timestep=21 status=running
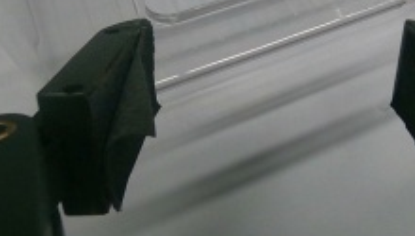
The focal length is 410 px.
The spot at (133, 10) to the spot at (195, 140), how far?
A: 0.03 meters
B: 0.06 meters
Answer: B
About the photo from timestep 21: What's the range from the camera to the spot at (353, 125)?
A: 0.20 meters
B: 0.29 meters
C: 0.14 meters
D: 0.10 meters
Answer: C
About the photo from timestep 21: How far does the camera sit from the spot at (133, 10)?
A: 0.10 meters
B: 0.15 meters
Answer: A
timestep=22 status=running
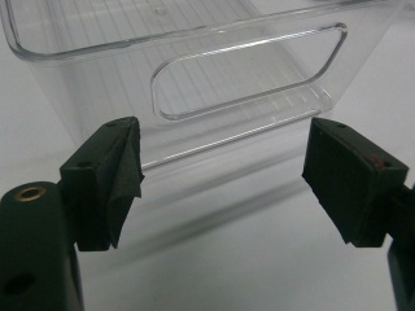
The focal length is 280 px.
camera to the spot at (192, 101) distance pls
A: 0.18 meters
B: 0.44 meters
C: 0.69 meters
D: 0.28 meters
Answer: A
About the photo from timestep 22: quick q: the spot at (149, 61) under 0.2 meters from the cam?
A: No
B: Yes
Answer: B
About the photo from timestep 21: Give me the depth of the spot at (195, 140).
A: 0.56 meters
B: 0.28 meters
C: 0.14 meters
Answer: C
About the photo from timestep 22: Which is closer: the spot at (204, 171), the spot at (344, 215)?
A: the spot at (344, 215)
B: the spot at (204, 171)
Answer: A
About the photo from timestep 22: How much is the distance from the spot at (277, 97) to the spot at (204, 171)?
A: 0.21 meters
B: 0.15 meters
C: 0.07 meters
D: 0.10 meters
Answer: C
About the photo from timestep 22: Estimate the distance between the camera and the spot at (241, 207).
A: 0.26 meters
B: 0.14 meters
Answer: B
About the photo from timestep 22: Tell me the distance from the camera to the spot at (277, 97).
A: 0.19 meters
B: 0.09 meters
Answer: A
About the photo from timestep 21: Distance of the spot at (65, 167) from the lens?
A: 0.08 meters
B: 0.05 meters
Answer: A
